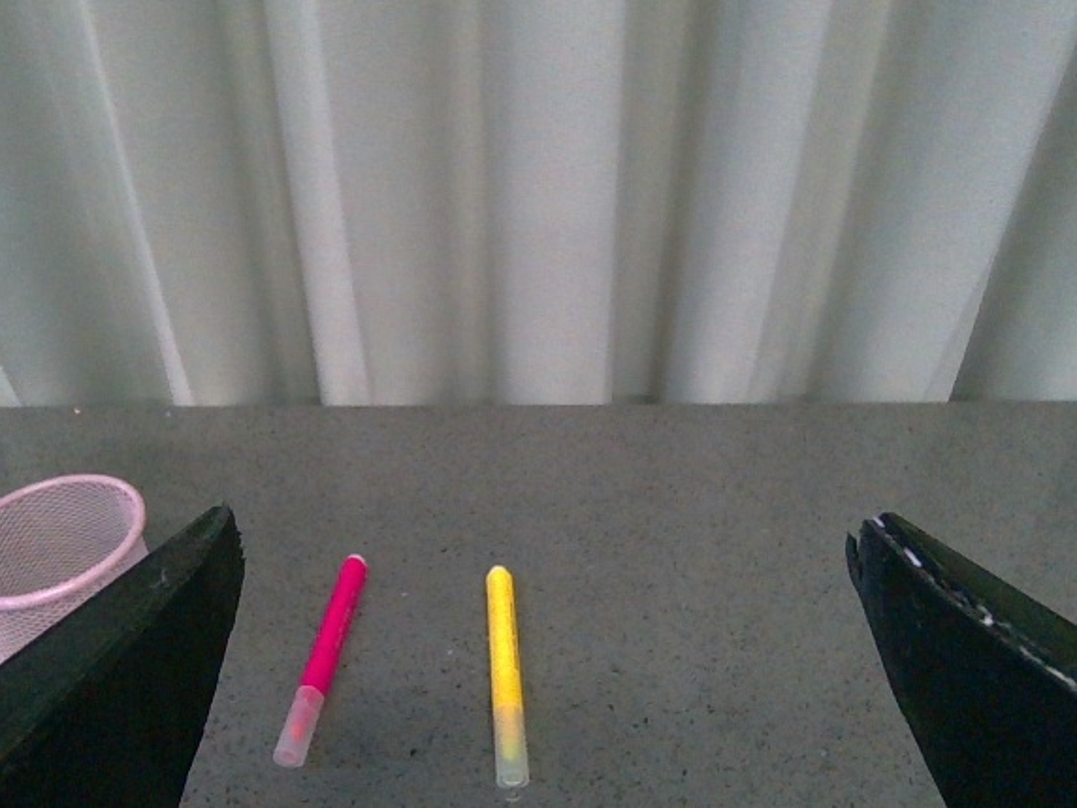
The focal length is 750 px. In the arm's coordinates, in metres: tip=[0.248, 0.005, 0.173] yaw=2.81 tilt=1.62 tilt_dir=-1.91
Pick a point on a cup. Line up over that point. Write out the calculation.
Cup: pixel (38, 554)
Spot straight below the gripper: below the image
Gap right in the image ≈ -0.235 m
Gap up in the image ≈ 0.215 m
Image right, in the arm's axes = (cos(yaw), sin(yaw)) = (cos(2.81), sin(2.81)) = (-0.946, 0.326)
Image up, in the arm's axes = (-sin(yaw), cos(yaw)) = (-0.326, -0.946)
Move = gap right * image right + gap up * image up = -0.235 * (-0.946, 0.326) + 0.215 * (-0.326, -0.946) = (0.152, -0.280) m
Goal = tip + move = (0.248, 0.005) + (0.152, -0.280) = (0.400, -0.275) m
Length of the move = sqrt(0.152^2 + (-0.280)^2) = 0.319 m
Lined up already (within 0.02 m)? 0.319 >= 0.02, so no
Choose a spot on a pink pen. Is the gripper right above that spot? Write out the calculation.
Pink pen: pixel (326, 656)
Spot straight below the gripper: below the image
Gap right in the image ≈ -0.095 m
Gap up in the image ≈ 0.211 m
Image right, in the arm's axes = (cos(yaw), sin(yaw)) = (cos(2.81), sin(2.81)) = (-0.946, 0.326)
Image up, in the arm's axes = (-sin(yaw), cos(yaw)) = (-0.326, -0.946)
Move = gap right * image right + gap up * image up = -0.095 * (-0.946, 0.326) + 0.211 * (-0.326, -0.946) = (0.021, -0.231) m
Goal = tip + move = (0.248, 0.005) + (0.021, -0.231) = (0.269, -0.226) m
Length of the move = sqrt(0.021^2 + (-0.231)^2) = 0.232 m
Lined up (within 0.02 m)? 0.232 >= 0.02, so no
